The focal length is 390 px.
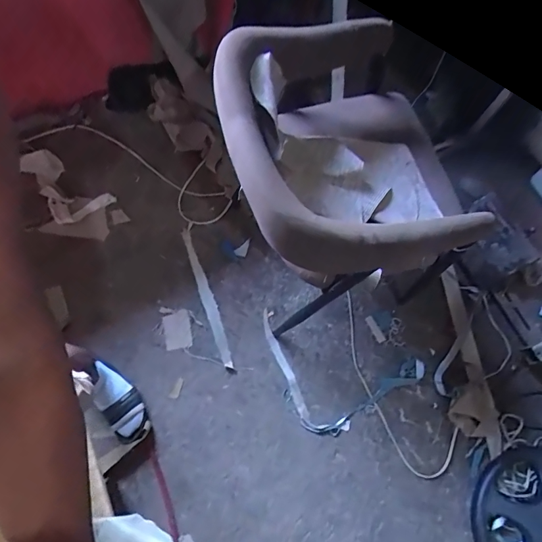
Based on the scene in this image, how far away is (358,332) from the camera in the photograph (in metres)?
1.31

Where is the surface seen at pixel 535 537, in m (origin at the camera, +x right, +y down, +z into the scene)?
(0.733, 0.738, 1.092)

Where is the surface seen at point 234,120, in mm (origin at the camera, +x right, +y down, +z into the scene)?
(-59, -244, 639)

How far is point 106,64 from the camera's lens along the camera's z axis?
5.042 feet

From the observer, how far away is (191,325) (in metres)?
1.28

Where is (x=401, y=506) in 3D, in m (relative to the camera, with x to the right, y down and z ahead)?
(0.379, 0.685, 1.145)

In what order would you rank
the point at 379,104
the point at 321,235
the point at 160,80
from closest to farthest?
the point at 321,235
the point at 379,104
the point at 160,80

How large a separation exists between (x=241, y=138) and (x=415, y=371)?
37.72 inches

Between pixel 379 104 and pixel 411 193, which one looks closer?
pixel 411 193

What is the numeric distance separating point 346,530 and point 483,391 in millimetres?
574

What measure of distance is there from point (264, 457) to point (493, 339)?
812 millimetres

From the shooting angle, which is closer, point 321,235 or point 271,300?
point 321,235

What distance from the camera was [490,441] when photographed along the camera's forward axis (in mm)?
1176

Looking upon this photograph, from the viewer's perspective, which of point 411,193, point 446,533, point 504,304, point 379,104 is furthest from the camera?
point 504,304

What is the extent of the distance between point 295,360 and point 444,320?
1.622 feet

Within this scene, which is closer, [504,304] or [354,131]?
[354,131]

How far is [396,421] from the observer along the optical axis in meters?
1.21

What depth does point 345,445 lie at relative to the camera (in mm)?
1189

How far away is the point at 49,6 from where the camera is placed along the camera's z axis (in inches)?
56.07

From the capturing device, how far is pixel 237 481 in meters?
1.15

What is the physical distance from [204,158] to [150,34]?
0.47m

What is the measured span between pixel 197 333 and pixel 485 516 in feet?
3.28

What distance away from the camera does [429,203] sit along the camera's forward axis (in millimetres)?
882
